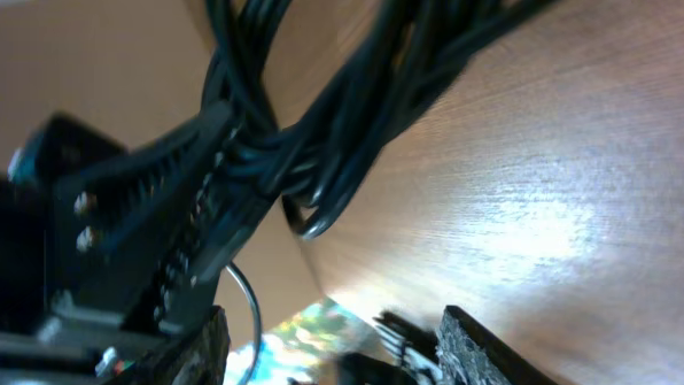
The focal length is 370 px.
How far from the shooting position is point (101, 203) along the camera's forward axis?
0.439ft

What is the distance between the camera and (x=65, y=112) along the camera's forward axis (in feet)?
2.340

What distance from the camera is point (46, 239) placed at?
12.3 centimetres

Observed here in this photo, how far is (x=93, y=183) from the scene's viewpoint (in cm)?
13.7

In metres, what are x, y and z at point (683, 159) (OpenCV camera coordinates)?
(0.140, -0.014, 0.155)

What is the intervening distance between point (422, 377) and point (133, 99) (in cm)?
73.9

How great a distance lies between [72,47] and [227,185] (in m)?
0.810

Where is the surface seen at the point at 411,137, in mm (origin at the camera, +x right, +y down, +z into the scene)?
(57, -45, 309)

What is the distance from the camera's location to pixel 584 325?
23.9cm

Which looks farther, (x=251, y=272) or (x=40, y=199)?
(x=251, y=272)

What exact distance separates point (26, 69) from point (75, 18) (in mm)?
133

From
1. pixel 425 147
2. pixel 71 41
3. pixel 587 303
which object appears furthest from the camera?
pixel 71 41

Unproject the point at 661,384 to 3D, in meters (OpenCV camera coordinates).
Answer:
(0.179, 0.108, 0.210)

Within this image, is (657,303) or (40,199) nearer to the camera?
(40,199)

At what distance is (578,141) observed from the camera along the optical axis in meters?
0.189

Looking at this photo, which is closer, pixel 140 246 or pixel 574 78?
pixel 140 246

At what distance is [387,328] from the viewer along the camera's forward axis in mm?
523

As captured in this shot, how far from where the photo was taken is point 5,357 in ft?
0.342

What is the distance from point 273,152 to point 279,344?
8.626ft

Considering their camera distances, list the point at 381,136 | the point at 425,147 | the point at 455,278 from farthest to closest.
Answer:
1. the point at 455,278
2. the point at 425,147
3. the point at 381,136

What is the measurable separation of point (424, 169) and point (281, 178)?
0.216 meters

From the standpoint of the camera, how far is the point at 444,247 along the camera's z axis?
339 mm

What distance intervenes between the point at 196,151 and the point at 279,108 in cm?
45.0
